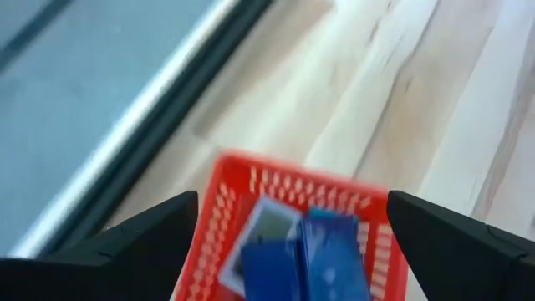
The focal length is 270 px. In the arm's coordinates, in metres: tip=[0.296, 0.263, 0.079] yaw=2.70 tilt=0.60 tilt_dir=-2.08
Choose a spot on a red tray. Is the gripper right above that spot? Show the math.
Red tray: pixel (247, 176)
Where the gripper would land: (282, 207)
Error right in the image ≈ -0.022 m
Error up in the image ≈ 0.018 m
Image right, in the arm's axes = (cos(yaw), sin(yaw)) = (cos(2.70), sin(2.70)) = (-0.904, 0.427)
Image up, in the arm's axes = (-sin(yaw), cos(yaw)) = (-0.427, -0.904)
Move = error right × image right + error up × image up = -0.022 × (-0.904, 0.427) + 0.018 × (-0.427, -0.904) = (0.012, -0.026) m
New position = tip + move = (0.296, 0.263) + (0.012, -0.026) = (0.308, 0.237) m
Length of the move = √(0.012² + (-0.026)²) = 0.029 m
Lined up (within 0.02 m)? 0.029 ≥ 0.02, so no
